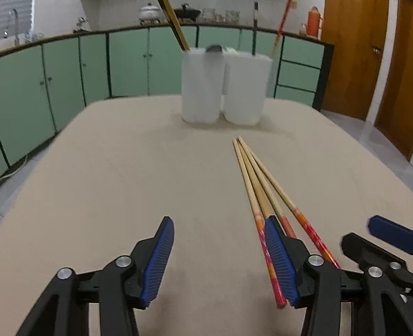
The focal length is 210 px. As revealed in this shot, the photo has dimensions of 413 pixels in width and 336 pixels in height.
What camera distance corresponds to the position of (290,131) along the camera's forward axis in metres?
0.355

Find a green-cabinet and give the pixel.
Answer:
(30, 86)

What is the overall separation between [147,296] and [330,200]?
216mm

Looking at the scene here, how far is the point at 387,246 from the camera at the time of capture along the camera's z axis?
0.478ft

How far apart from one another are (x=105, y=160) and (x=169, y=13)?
22.4cm

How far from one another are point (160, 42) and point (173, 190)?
1.895 m

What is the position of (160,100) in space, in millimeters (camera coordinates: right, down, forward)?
(-106, -150, 450)

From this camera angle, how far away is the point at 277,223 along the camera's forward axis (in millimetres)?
108

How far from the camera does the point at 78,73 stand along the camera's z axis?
56.36 inches

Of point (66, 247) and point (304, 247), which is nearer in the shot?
point (304, 247)

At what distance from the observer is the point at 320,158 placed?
282mm

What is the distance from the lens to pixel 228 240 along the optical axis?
0.167 metres

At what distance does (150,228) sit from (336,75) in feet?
8.645

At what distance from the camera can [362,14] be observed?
141.6cm

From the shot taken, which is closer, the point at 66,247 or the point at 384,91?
the point at 66,247

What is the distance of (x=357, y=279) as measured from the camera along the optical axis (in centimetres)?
6.3

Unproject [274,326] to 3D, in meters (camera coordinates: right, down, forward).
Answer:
(0.043, 0.105, 0.105)

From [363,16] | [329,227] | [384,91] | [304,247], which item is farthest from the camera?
[384,91]
